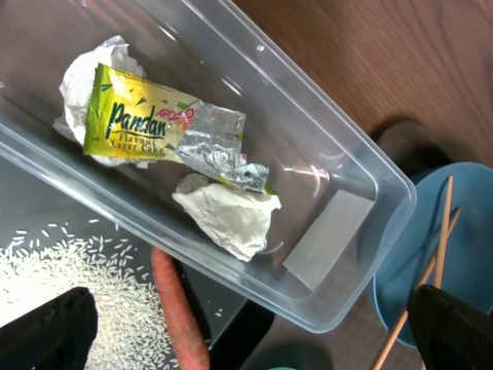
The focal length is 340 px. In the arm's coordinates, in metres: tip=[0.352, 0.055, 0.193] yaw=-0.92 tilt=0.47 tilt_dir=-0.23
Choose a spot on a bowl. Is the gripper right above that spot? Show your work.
Bowl: pixel (484, 241)
Spot straight below the gripper: (163, 189)
Gap right in the picture ≈ 0.366 m
Gap up in the picture ≈ -0.079 m
Picture right, in the arm's axes = (cos(yaw), sin(yaw)) = (cos(-0.92), sin(-0.92)) = (0.606, -0.796)
Picture up, in the arm's axes = (-sin(yaw), cos(yaw)) = (0.796, 0.606)
Move = gap right · picture right + gap up · picture up = 0.366 · (0.606, -0.796) + (-0.079) · (0.796, 0.606) = (0.159, -0.339) m
Goal = tip + move = (0.352, 0.055) + (0.159, -0.339) = (0.511, -0.284) m
Distance to move = √(0.159² + (-0.339)²) = 0.374 m
Lined up (within 0.02 m)? 0.374 ≥ 0.02, so no
